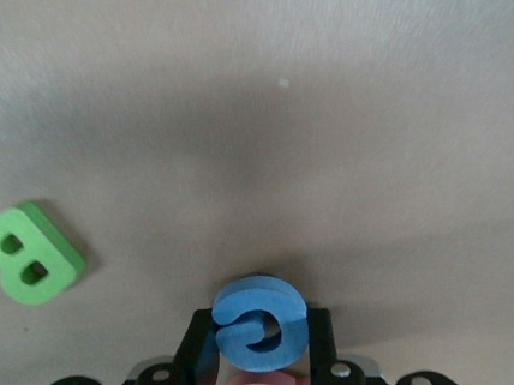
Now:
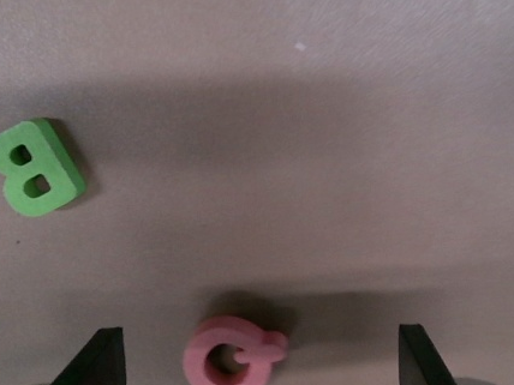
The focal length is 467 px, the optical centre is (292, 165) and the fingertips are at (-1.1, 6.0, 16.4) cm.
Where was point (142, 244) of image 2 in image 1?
[155, 309]
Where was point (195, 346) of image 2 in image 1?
out of view
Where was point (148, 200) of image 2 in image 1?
[153, 264]
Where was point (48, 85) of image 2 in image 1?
[27, 165]
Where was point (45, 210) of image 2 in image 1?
[47, 295]
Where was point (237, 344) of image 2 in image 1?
out of view
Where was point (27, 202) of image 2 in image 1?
[26, 290]
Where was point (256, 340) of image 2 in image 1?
out of view
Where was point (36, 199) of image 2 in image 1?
[36, 286]
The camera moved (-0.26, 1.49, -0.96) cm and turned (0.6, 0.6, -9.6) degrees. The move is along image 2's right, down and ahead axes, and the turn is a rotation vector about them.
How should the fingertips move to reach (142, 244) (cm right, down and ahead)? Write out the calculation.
Same point in image 1: (155, 309)
Lens distortion: small
Corrected for the turn = (155, 309) rotated by (-0.6, -0.6, 9.6) degrees = (127, 289)
Parallax in y = 289 - 244 = 45 px
Pixels from centre = 289 - 165 = 124 px
Depth = (focal length × move down - pixels from centre × move ahead) / parallax = (467 × 1.49 - 124 × (-0.96)) / 45 = (695.83 - (-119.04)) / 45 = 814.87 / 45 = 18.1 cm
Right of the camera = (x - centre x) × depth / focal length = (142 - 292) × 18.1 / 467 = -5.8 cm
Down from the camera = (y - centre y) × depth / focal length = (244 - 165) × 18.1 / 467 = 3.1 cm
From the fingertips = (right, down, depth) - fingertips = (-5.8, 3.1, 18.1) - (-1.1, 6.0, 16.4) = (-4.7, -2.9, 1.7) cm
Between the fingers? no
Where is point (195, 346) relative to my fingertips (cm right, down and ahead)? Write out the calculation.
Same point in image 1: out of view, so can't triangulate
Depth ≈ 17.2 cm
Right of the camera = (x - centre x) × depth / focal length = (195 - 292) × 17.2 / 467 = -3.6 cm
Down from the camera = (y - centre y) × depth / focal length = (346 - 165) × 17.2 / 467 = 6.7 cm
From the fingertips = (right, down, depth) - fingertips = (-3.6, 6.7, 17.2) - (-1.1, 6.0, 16.4) = (-2.5, 0.7, 0.8) cm
Between the fingers? maybe
